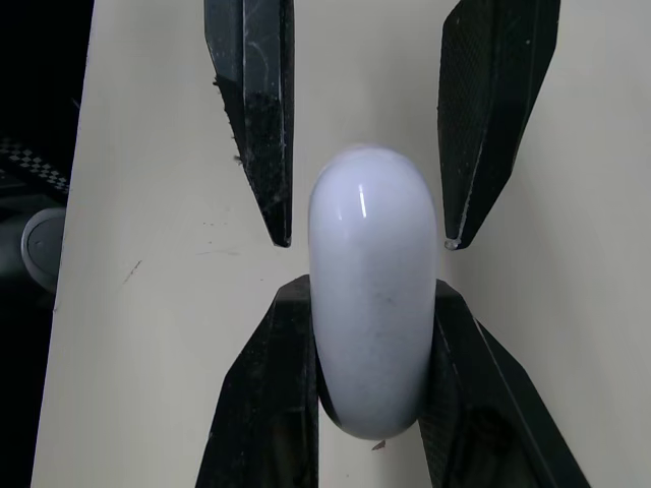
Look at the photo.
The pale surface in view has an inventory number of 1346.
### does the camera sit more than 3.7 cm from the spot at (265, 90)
yes

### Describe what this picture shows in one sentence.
A smooth, glossy white object with rounded ends sits between black gripper fingers above a pale, lightly marked surface, with a dark area along the left edge.

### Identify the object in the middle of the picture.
It is a glossy white object with rounded ends, which looks like an earbud case.

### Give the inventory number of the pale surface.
The inventory number of the pale surface is 1346.

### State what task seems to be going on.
A gripper seems to be grasping or holding a rounded object over a flat surface.

